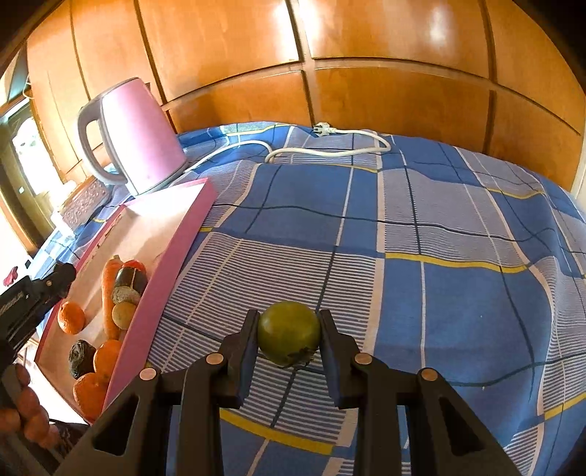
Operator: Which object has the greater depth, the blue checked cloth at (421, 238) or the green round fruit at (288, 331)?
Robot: blue checked cloth
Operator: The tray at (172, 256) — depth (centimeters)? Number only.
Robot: 19.4
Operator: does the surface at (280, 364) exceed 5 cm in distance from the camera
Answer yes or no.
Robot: yes
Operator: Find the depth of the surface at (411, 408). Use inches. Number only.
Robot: 2.4
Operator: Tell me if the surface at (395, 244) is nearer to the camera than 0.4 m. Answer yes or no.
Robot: yes
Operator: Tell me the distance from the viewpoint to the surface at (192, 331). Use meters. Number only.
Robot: 0.158
